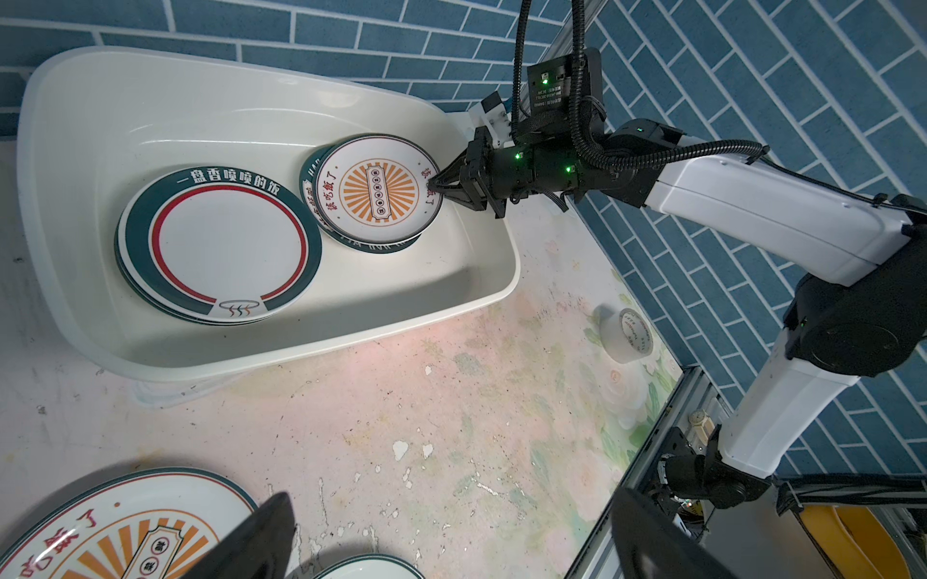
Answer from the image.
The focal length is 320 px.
Query: Robot, how far forward along the gripper's axis is the tilted plate at <378, 193> from your fingertips?
(A) 209 millimeters
(B) 908 millimeters
(C) 436 millimeters
(D) 1892 millimeters
Result: C
Query: What move in the plane normal to the approach direction makes the tool tip face the tilted plate at <378, 193> head-on?
(A) left 100 millimeters, then up 25 millimeters
(B) right 100 millimeters, then up 25 millimeters
(C) left 100 millimeters, then down 25 millimeters
(D) right 100 millimeters, then down 25 millimeters
Result: A
